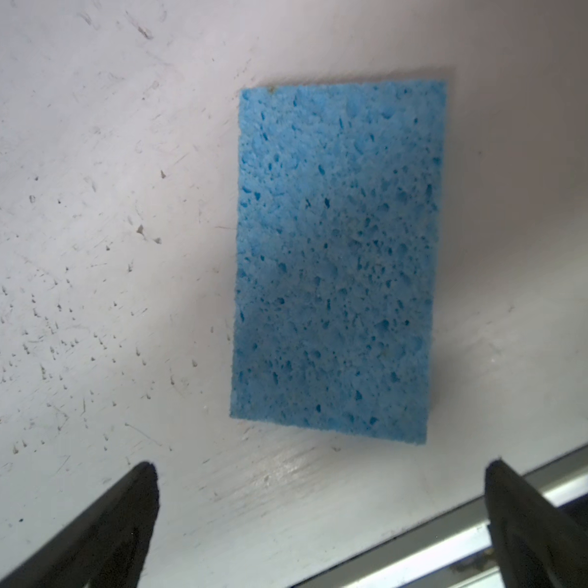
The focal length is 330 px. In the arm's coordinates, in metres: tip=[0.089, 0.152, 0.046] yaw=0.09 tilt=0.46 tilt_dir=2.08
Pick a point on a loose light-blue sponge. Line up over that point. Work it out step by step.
Loose light-blue sponge: at (337, 260)
Going straight down, the gripper lands at: (337, 434)
Gap right in the picture ~ -0.001 m
Gap up in the picture ~ 0.059 m
Picture right, in the arm's axes = (cos(yaw), sin(yaw)) = (cos(0.09), sin(0.09)) = (0.996, 0.090)
Picture up, in the arm's axes = (-sin(yaw), cos(yaw)) = (-0.090, 0.996)
Move = gap right * picture right + gap up * picture up = -0.001 * (0.996, 0.090) + 0.059 * (-0.090, 0.996) = (-0.006, 0.059) m
Goal = tip + move = (0.089, 0.152) + (-0.006, 0.059) = (0.083, 0.211) m
Length of the move = sqrt((-0.006)**2 + 0.059**2) = 0.059 m
Lined up to begin with (within 0.02 m)? 0.059 >= 0.02, so no
